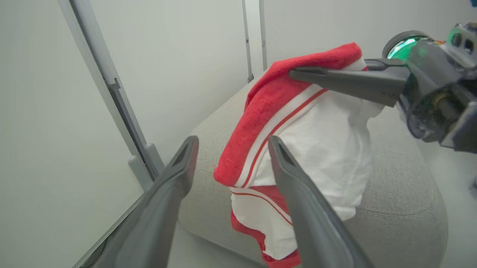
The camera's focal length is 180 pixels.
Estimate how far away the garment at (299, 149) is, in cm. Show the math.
Actual span: about 12.8 cm
Endpoints: (238, 122), (367, 179)
Span in the image = sqrt((367 - 238)^2 + (179 - 122)^2) = 141 px
Distance = focal length * actual span / span in the image = 180 * 12.8 / 141 = 16.3 cm
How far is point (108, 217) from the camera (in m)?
0.573
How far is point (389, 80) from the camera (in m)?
0.124
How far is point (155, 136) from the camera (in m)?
0.727
